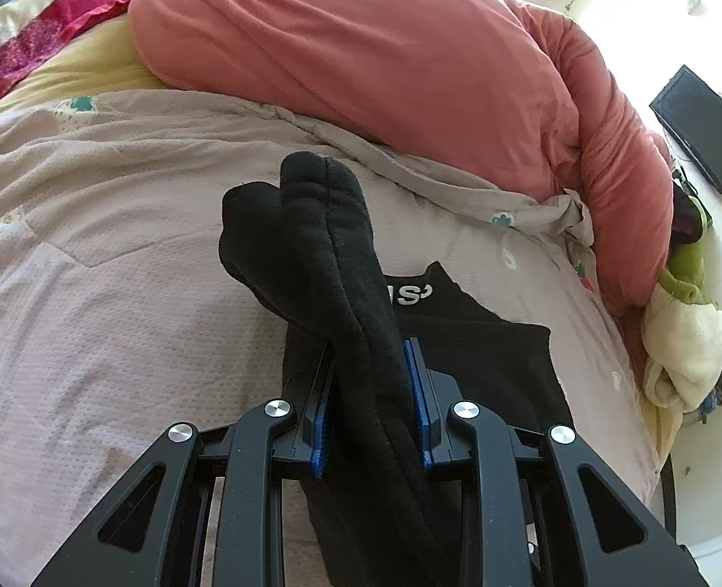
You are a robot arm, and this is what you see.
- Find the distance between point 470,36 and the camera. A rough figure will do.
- 10 in
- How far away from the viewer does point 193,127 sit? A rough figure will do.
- 11 in
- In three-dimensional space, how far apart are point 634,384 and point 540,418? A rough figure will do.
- 14 in
